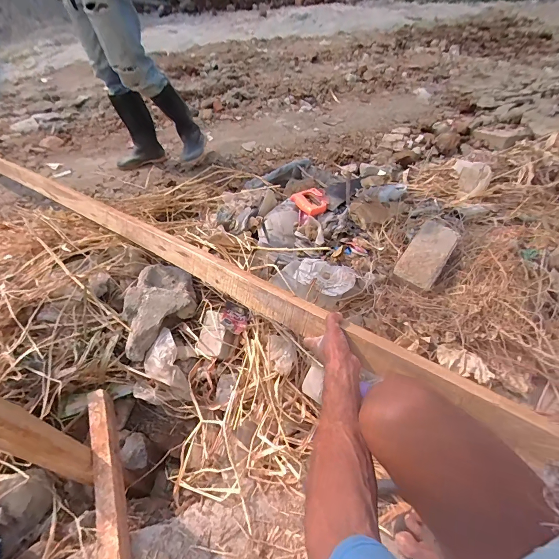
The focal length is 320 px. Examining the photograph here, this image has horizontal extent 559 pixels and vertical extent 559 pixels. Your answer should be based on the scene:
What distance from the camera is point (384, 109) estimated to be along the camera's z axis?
237.8cm

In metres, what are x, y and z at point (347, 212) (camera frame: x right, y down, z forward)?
(0.225, -0.223, 1.081)

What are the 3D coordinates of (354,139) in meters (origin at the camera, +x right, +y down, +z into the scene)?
(0.439, -0.825, 1.912)

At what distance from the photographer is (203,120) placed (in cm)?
205.0

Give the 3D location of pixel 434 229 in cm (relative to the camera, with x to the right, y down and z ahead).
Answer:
(46.4, -14.9, 97.1)

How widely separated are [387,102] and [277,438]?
2.587 metres

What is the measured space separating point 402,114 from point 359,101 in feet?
1.076

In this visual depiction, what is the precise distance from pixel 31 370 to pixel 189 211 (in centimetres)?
80.2

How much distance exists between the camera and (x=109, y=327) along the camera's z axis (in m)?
0.887

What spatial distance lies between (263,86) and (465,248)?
6.529ft

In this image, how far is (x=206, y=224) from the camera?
1.142 metres

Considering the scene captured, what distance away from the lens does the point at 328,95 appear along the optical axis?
2342mm

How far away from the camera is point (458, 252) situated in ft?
3.227

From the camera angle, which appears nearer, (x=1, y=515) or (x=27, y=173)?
(x=1, y=515)

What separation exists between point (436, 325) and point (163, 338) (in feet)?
2.299

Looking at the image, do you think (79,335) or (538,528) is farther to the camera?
(79,335)

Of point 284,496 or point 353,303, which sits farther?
point 353,303

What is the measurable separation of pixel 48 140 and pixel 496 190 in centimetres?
230.5

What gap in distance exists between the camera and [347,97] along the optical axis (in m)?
2.415

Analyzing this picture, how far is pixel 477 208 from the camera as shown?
1.110m

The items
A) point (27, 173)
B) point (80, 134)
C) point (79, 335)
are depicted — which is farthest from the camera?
point (80, 134)

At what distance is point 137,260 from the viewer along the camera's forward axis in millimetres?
981

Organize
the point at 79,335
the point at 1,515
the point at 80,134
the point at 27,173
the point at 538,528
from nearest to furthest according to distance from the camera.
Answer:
the point at 538,528 < the point at 1,515 < the point at 79,335 < the point at 27,173 < the point at 80,134
